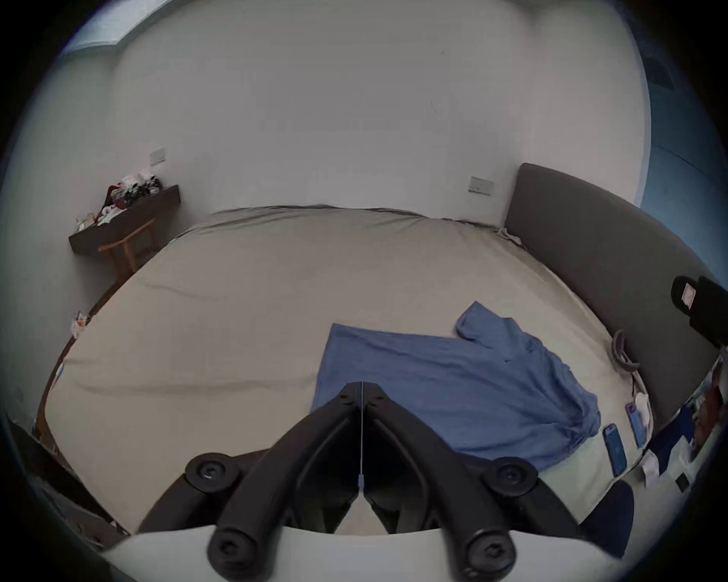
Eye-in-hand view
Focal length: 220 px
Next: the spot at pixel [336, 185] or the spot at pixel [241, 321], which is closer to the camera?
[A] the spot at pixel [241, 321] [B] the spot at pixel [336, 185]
A

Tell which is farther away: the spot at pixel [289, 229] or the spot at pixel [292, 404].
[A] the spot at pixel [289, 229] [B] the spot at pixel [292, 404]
A

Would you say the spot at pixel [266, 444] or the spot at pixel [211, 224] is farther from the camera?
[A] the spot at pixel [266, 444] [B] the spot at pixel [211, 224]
B

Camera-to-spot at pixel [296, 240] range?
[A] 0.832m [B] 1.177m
A

